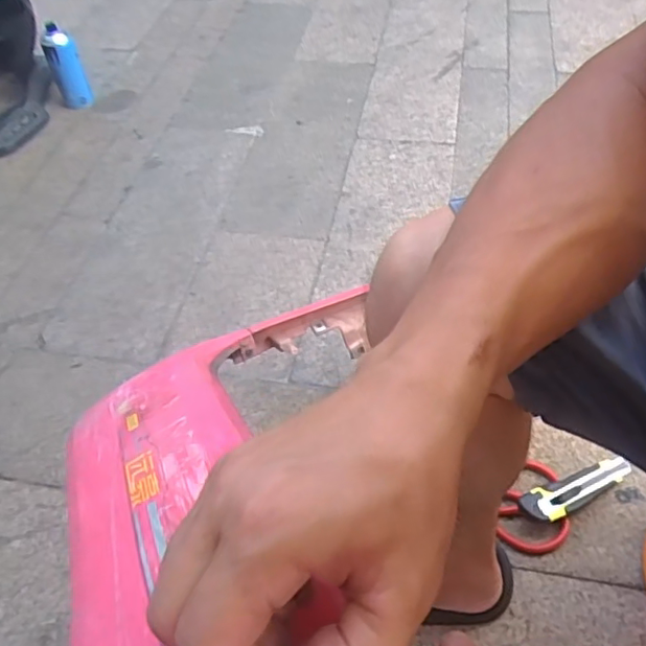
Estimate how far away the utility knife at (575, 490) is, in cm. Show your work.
Edge pixels: (521, 511), (631, 467)
True size across the view ≈ 13.7 cm
Apparent size = √((631 - 521)² + (511 - 467)²) = 118 px
Focal length ≈ 610 px
Depth = focal length × true size / apparent size = 610 × 13.7 / 118 = 70.8 cm
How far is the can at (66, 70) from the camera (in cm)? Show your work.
Edge pixels: (48, 21), (83, 107)
True size across the view ≈ 18.8 cm
Apparent size = √((83 - 48)² + (107 - 21)²) = 93 px
Depth = focal length × true size / apparent size = 610 × 18.8 / 93 = 123.3 cm
